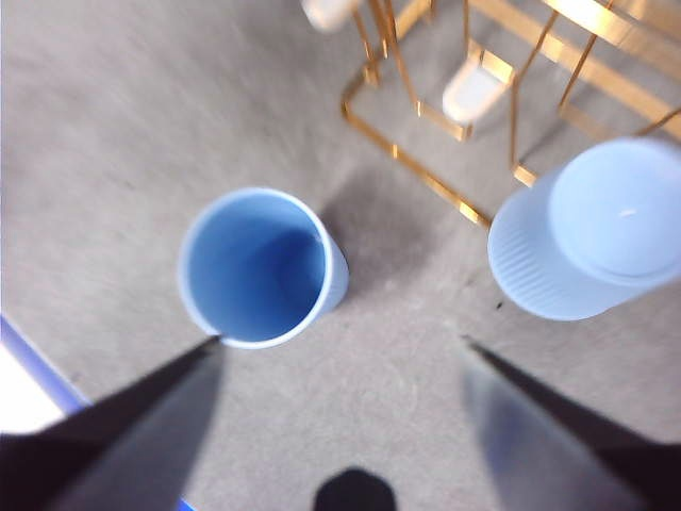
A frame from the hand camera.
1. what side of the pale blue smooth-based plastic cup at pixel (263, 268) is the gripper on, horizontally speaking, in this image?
right
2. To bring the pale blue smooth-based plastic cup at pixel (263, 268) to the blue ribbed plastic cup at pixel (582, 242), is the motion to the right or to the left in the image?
right
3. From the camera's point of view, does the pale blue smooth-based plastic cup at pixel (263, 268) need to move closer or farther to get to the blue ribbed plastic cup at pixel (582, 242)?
closer
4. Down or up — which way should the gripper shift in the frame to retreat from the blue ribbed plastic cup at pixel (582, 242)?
down
